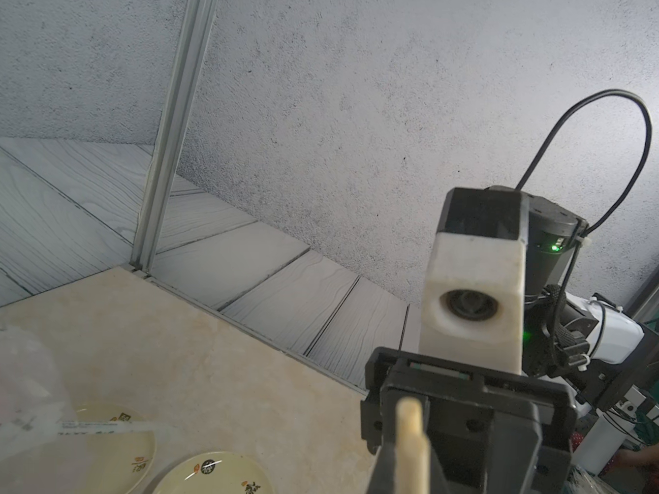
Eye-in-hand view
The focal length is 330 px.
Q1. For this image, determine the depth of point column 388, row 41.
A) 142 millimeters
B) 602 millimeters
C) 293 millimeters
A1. B

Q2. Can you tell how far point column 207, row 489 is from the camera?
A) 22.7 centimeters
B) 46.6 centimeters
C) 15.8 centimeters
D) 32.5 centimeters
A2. B

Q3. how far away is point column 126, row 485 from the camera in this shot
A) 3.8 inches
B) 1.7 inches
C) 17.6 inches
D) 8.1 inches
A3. C

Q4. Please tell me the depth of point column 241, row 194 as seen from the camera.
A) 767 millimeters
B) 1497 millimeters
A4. A

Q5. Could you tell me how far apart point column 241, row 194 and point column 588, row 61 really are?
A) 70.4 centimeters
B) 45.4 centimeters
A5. A

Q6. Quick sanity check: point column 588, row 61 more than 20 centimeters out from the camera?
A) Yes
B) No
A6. A

